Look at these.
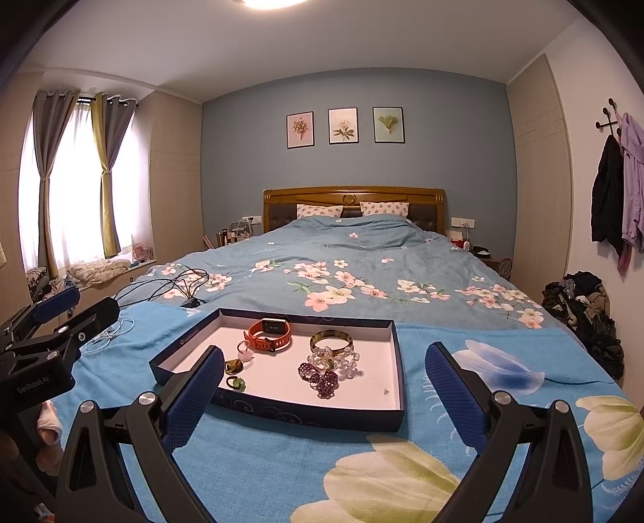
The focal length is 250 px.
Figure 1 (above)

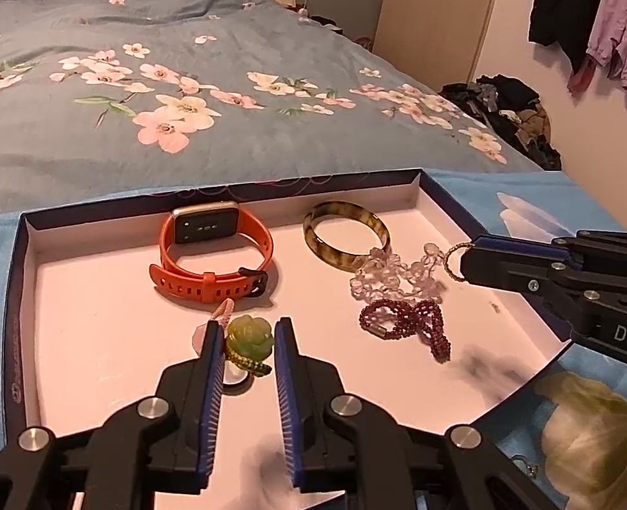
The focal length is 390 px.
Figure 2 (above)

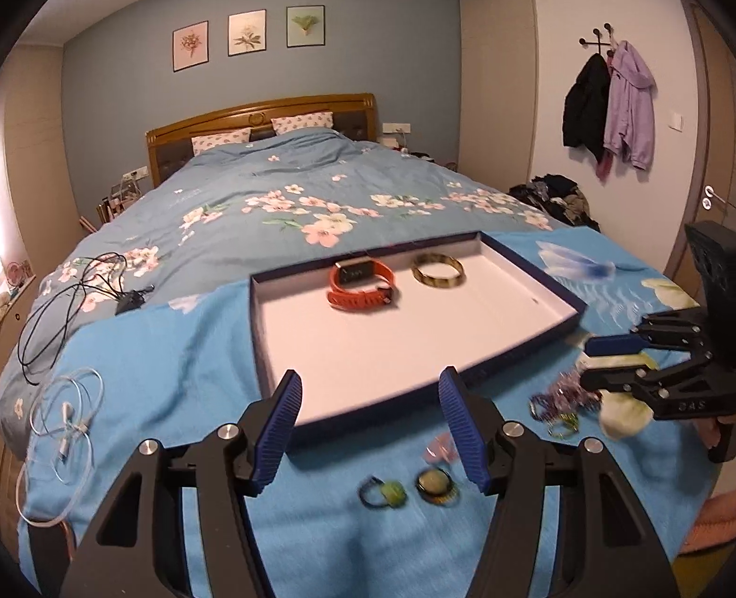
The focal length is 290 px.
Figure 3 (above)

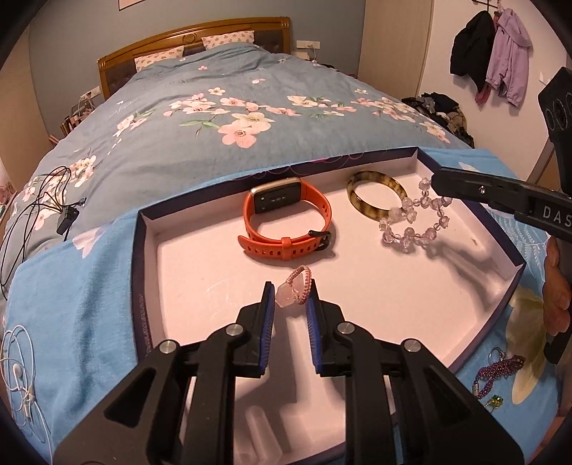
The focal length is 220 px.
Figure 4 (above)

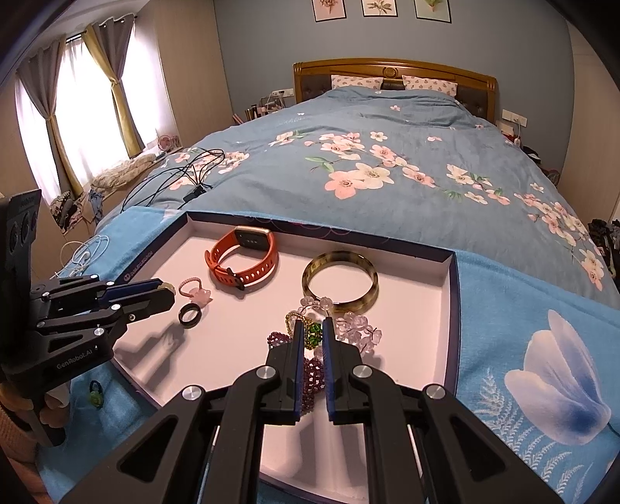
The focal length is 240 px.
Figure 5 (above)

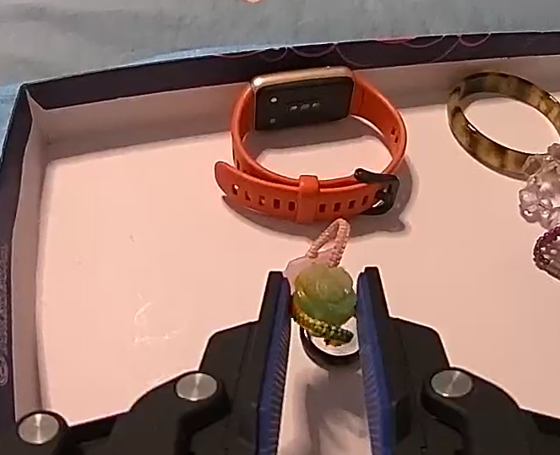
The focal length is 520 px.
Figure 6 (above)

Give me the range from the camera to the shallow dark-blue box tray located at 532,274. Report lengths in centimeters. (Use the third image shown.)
29.9 centimeters.
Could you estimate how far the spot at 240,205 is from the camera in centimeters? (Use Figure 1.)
262.6 centimeters.
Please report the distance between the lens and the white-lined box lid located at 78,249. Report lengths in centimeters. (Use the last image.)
17.2 centimeters.
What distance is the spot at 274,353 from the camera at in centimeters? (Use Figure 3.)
23.6 centimeters.
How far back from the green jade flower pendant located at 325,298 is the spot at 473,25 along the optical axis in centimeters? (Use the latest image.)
28.8 centimeters.
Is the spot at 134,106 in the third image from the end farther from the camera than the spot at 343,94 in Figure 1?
No.
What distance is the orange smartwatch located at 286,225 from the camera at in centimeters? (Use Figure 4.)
17.3 centimeters.
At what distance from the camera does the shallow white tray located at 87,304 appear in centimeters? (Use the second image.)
18.4 centimeters.
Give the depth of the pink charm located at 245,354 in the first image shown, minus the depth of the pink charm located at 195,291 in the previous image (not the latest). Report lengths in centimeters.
12.2 centimeters.
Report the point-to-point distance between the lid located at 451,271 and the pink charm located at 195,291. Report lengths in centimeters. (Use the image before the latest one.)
21.7 centimeters.
